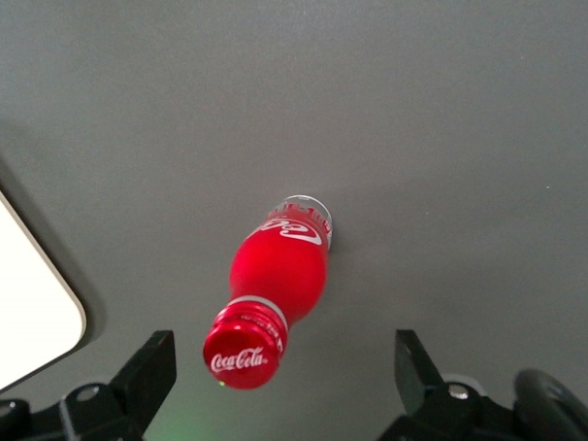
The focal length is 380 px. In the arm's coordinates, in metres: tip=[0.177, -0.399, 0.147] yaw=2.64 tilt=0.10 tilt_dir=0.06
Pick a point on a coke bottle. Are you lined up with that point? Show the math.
Coke bottle: pixel (244, 356)
Spot straight below the gripper: (280, 336)
Offset right in the image ≈ -0.008 m
Offset up in the image ≈ 0.009 m, after correcting for the viewing angle (in raw pixels, the point is below the landing spot)
Image right, in the arm's axes = (cos(yaw), sin(yaw)) = (cos(2.64), sin(2.64)) = (-0.877, 0.481)
Image up, in the arm's axes = (-sin(yaw), cos(yaw)) = (-0.481, -0.877)
Move = offset right * image right + offset up * image up = -0.008 * (-0.877, 0.481) + 0.009 * (-0.481, -0.877) = (0.003, -0.012) m
New position = tip + move = (0.177, -0.399) + (0.003, -0.012) = (0.180, -0.411) m
Length of the move = sqrt(0.003^2 + (-0.012)^2) = 0.012 m
Lined up (within 0.02 m)? 0.012 < 0.02, so yes
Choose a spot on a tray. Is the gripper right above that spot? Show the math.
Tray: pixel (23, 295)
Spot straight below the gripper: (280, 336)
Offset right in the image ≈ -0.262 m
Offset up in the image ≈ -0.054 m, after correcting for the viewing angle (in raw pixels, the point is above the landing spot)
Image right, in the arm's axes = (cos(yaw), sin(yaw)) = (cos(2.64), sin(2.64)) = (-0.877, 0.481)
Image up, in the arm's axes = (-sin(yaw), cos(yaw)) = (-0.481, -0.877)
Move = offset right * image right + offset up * image up = -0.262 * (-0.877, 0.481) + (-0.054) * (-0.481, -0.877) = (0.256, -0.079) m
New position = tip + move = (0.177, -0.399) + (0.256, -0.079) = (0.433, -0.478) m
Length of the move = sqrt(0.256^2 + (-0.079)^2) = 0.268 m
Lined up (within 0.02 m)? 0.268 >= 0.02, so no
